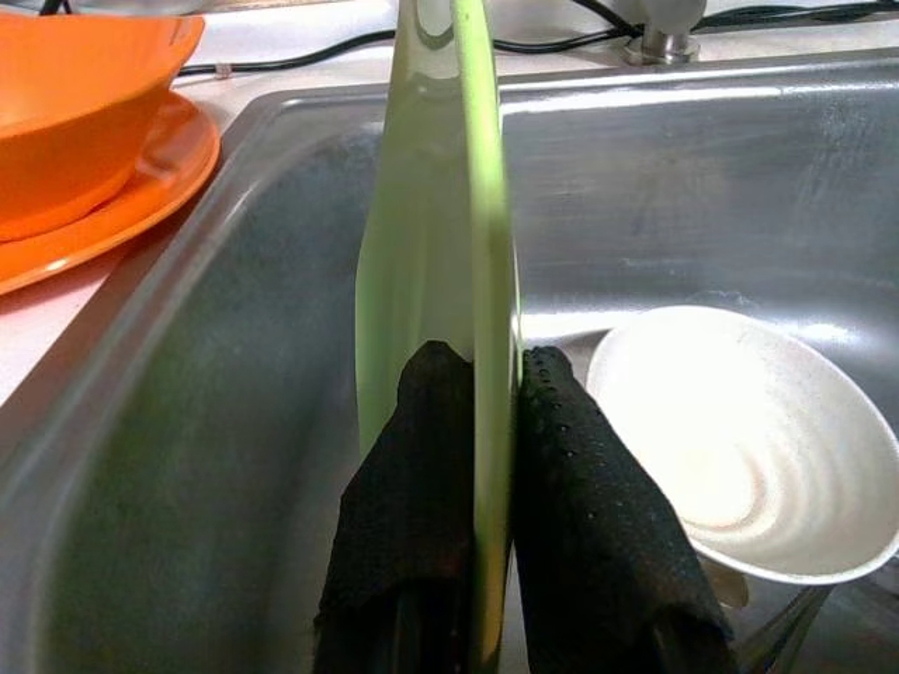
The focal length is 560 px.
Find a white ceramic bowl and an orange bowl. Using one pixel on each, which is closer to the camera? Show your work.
White ceramic bowl: pixel (773, 457), depth ≈ 32.1 cm
Orange bowl: pixel (58, 143), depth ≈ 20.2 cm
Depths: 20.2 < 32.1
Answer: orange bowl
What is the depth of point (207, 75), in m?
0.403
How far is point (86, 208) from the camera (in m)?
0.241
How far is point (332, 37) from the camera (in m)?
0.393
